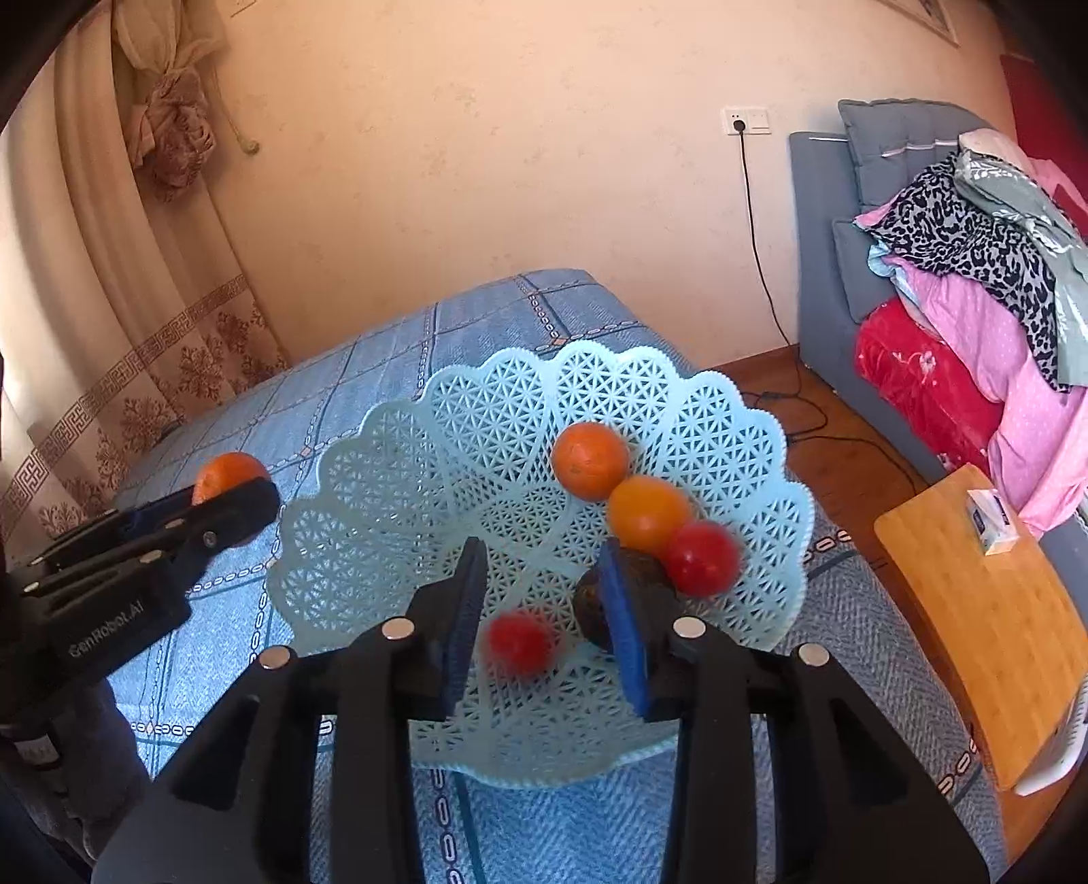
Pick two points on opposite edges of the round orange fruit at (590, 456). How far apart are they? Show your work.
Actual size ≈ 3.6 cm
Opposite edges: (564, 487), (614, 430)
Size in the image = √((614 - 564)² + (487 - 430)²) = 76 px
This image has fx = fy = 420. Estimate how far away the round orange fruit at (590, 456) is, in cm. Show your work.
Distance = focal length × actual size / size in the image = 420 × 3.6 / 76 = 19.9 cm
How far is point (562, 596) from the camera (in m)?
0.171
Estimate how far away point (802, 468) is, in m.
1.050
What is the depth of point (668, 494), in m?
0.162
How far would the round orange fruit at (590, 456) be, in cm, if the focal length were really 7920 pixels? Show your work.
Distance = focal length × actual size / size in the image = 7920 × 3.6 / 76 = 375.2 cm
